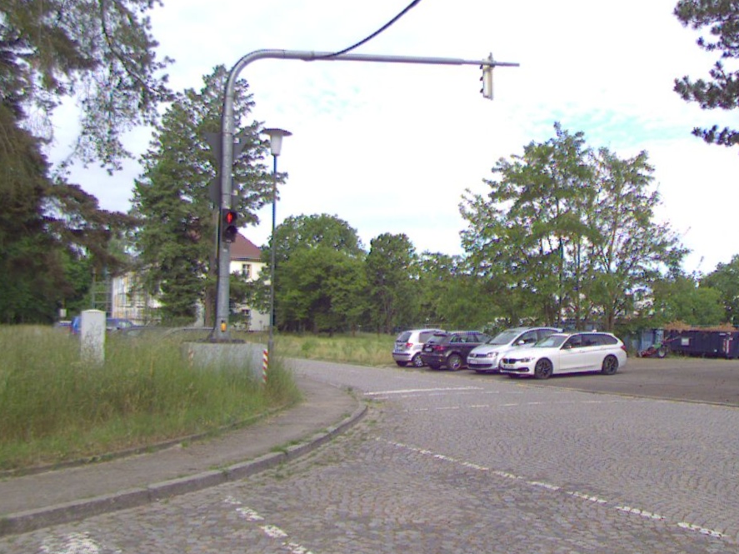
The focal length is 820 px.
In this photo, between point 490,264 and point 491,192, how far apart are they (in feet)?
18.1

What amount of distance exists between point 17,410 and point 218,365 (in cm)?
520

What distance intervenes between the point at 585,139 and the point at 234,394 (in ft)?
93.3

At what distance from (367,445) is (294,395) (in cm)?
552

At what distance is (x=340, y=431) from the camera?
12175 mm

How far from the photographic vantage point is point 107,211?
92.8 feet

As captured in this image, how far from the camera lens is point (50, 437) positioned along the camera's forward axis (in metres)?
8.76

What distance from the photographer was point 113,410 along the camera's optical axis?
34.1 ft

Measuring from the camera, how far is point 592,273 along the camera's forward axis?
34329 millimetres

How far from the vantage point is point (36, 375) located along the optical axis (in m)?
9.61

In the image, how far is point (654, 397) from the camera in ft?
55.2

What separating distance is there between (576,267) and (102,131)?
92.5 feet

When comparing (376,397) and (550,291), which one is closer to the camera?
(376,397)

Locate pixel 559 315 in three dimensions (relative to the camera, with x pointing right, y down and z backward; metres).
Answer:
(10.06, 1.95, -42.54)

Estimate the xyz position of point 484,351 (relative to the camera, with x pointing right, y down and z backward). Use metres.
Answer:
(4.04, 2.50, -28.20)

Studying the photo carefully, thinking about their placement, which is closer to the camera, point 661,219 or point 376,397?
point 376,397

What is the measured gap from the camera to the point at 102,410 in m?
10.3

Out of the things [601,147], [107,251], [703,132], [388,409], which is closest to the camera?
[388,409]

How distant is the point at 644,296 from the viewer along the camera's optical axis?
3596 cm

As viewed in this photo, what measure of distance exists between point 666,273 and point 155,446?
118 feet

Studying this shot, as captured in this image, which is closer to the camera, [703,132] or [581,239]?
[703,132]

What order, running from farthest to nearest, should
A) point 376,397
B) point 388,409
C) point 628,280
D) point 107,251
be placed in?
point 628,280 > point 107,251 > point 376,397 > point 388,409

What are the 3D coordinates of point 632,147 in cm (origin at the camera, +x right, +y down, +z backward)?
(1346, -633, -4108)
